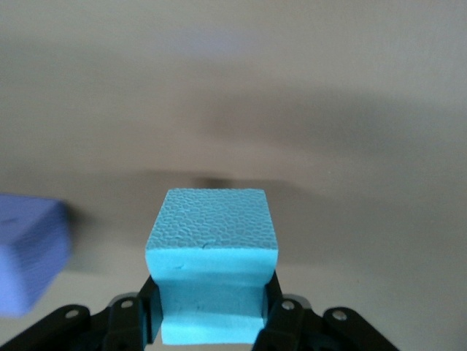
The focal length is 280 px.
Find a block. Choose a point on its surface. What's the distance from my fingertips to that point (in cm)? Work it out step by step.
Where the fingertips would meet: at (216, 279), depth ≈ 16.4 cm
Block: at (34, 237), depth ≈ 19.3 cm
Forward = object depth - fingertip depth = 19.3 - 16.4 = 2.9 cm
Right of the fingertips ≈ -12.7 cm
Down from the fingertips ≈ -1.8 cm
Distance = √(forward² + right² + down²) = √(2.9² + (-12.7)² + (-1.8)²) = 13.2 cm
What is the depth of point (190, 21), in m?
0.169
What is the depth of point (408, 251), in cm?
24.2
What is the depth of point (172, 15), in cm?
16.7
